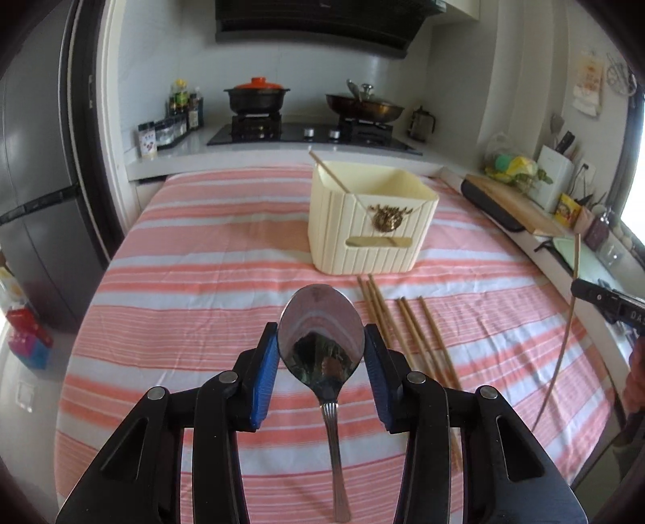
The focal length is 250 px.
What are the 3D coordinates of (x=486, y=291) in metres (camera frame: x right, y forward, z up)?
(0.285, 0.357, -0.042)

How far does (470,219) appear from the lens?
0.563 metres

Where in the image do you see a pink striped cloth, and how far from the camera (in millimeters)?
[226,258], 349 millimeters

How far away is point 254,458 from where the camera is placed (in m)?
0.162

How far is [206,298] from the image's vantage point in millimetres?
291

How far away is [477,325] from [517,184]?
0.809 meters

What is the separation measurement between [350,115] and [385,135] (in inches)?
6.60

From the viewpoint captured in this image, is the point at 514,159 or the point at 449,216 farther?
the point at 514,159

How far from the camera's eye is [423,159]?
0.759 meters

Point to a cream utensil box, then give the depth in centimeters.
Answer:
[369, 218], 29.6 centimeters

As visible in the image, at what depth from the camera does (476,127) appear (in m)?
0.767

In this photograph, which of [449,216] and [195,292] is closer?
[195,292]

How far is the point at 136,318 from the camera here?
248 mm

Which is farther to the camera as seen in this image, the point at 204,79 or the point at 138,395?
the point at 204,79

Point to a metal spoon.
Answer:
(323, 335)

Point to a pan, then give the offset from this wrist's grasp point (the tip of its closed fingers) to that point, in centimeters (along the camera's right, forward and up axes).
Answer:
(365, 106), offset (16.0, 60.8, 60.2)

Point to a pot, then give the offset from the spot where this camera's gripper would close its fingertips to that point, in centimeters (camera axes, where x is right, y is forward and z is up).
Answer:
(258, 97), offset (-21.3, 56.7, 62.0)

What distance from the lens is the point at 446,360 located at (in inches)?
10.07

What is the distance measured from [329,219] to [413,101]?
1.254 meters

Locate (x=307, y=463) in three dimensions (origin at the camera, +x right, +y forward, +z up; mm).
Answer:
(-11, 165, -170)

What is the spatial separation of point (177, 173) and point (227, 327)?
56.0 cm

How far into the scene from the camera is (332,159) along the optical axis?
680 millimetres

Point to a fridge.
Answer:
(36,194)
